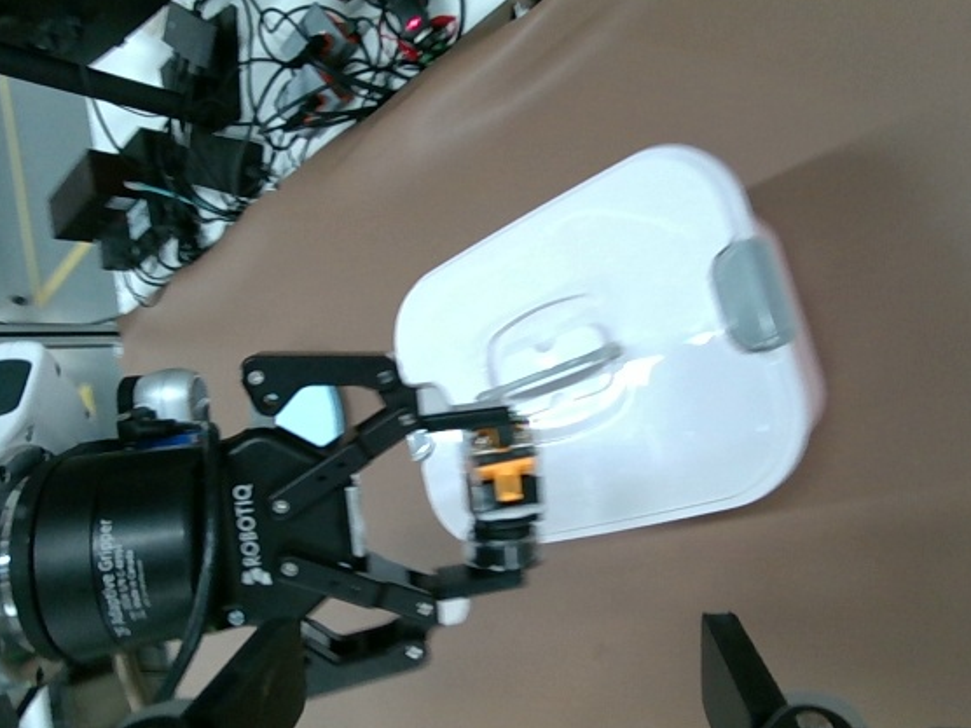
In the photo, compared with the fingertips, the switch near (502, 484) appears higher.
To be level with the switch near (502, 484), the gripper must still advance 0.124 m.
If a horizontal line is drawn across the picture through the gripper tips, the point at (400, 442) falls above it.
